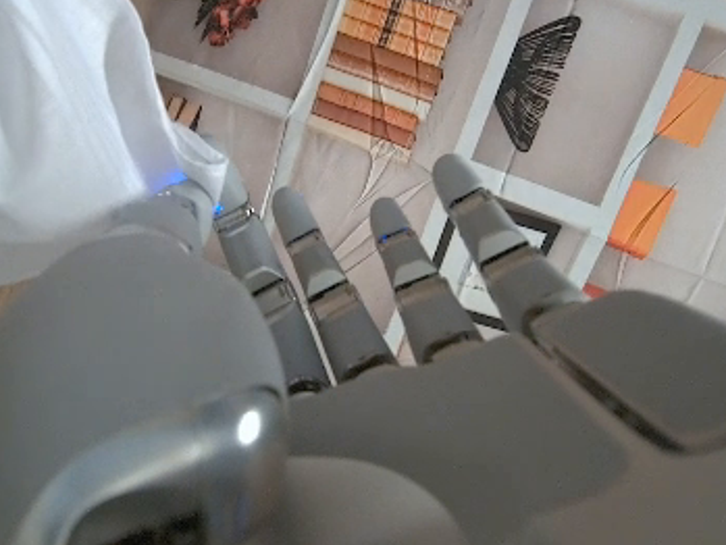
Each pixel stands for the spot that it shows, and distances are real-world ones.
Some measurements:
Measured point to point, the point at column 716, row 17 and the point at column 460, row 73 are 21.5 centimeters apart.
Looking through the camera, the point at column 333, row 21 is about 43.4 centimeters away.
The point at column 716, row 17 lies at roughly 45.0 centimeters from the camera.
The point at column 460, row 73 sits 44.5 centimeters from the camera.
